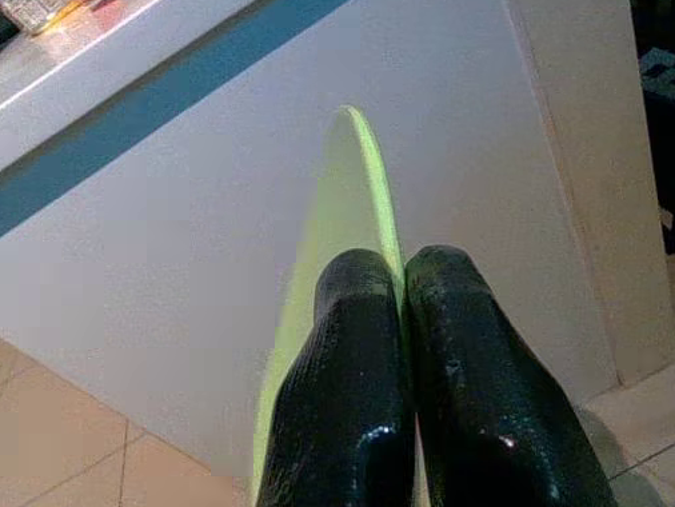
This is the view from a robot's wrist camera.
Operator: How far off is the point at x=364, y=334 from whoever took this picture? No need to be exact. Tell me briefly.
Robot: Maybe 3 inches.
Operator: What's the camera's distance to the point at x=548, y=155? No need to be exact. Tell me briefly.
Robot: Somewhere near 21 inches.
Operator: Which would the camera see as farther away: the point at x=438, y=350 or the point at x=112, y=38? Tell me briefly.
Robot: I think the point at x=112, y=38.
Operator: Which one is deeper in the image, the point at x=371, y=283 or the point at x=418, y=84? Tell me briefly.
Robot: The point at x=418, y=84 is farther.
